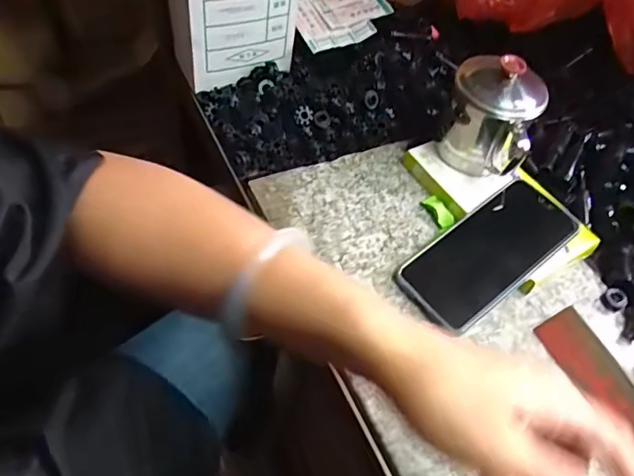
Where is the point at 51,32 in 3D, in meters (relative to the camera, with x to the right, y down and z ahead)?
(-0.485, -0.376, 0.927)

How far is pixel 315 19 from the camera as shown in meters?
0.573

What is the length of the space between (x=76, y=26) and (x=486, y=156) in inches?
32.02

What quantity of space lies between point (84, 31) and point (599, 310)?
957 mm

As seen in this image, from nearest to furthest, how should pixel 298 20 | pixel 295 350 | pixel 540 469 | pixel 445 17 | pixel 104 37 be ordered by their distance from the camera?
1. pixel 540 469
2. pixel 295 350
3. pixel 298 20
4. pixel 445 17
5. pixel 104 37

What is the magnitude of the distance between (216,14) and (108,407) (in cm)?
39.4

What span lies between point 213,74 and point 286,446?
574mm

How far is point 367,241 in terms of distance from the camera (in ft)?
1.454

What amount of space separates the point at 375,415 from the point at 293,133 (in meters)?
0.300

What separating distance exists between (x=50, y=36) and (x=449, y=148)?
0.819 metres

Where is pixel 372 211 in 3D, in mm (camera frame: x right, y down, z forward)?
(52, -24, 465)

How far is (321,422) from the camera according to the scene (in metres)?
0.790

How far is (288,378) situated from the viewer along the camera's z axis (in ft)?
2.593

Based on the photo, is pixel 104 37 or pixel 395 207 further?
pixel 104 37

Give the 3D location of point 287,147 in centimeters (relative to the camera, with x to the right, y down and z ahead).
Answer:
(-3.0, -9.3, 51.4)

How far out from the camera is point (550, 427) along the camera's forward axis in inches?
8.14

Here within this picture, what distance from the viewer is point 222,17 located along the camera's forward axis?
485 millimetres

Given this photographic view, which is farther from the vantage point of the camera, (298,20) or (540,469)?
(298,20)

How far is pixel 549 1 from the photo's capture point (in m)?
0.580

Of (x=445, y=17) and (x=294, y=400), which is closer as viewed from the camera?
(x=445, y=17)

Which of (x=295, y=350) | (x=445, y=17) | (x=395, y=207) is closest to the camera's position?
(x=295, y=350)

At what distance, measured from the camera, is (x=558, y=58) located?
0.642 metres

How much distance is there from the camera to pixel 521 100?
438 mm
